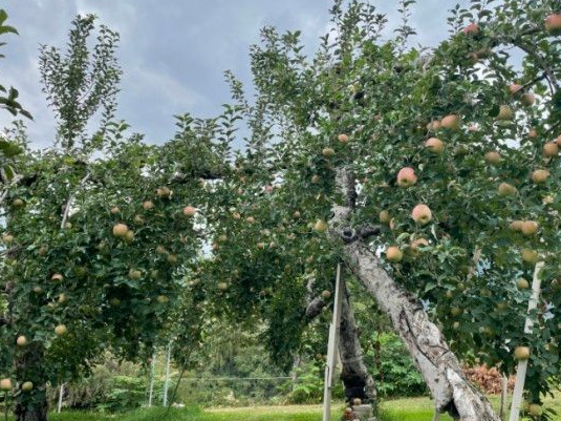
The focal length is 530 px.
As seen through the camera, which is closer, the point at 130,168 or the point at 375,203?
the point at 375,203

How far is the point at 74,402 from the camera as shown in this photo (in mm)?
14505

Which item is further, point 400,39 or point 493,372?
point 493,372

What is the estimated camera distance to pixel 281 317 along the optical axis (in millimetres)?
8507

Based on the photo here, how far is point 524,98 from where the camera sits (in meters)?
3.95

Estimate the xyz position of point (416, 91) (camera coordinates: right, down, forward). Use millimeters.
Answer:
(1081, -940, 4121)

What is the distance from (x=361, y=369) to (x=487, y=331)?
4.50 meters

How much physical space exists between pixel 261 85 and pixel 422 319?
554cm

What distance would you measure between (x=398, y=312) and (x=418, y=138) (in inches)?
55.2

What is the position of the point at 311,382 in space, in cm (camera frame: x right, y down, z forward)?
(96, 517, 1603)

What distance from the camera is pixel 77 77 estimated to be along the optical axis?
10.3 m

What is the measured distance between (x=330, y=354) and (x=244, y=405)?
1144cm

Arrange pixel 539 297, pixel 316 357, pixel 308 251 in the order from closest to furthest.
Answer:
1. pixel 539 297
2. pixel 308 251
3. pixel 316 357

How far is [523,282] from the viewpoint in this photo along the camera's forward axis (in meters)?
4.52

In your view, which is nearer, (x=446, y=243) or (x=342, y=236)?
(x=446, y=243)

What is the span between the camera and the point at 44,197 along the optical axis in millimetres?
6285

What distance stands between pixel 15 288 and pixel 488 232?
446 centimetres

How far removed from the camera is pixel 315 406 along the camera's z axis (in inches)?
572

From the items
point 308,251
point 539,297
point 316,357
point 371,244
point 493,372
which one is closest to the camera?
point 539,297

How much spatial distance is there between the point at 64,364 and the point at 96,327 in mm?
1697

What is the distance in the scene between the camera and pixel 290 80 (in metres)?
7.20

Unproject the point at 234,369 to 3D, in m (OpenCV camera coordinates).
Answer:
(-1.79, 6.17, 20.82)

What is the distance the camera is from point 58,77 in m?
10.4
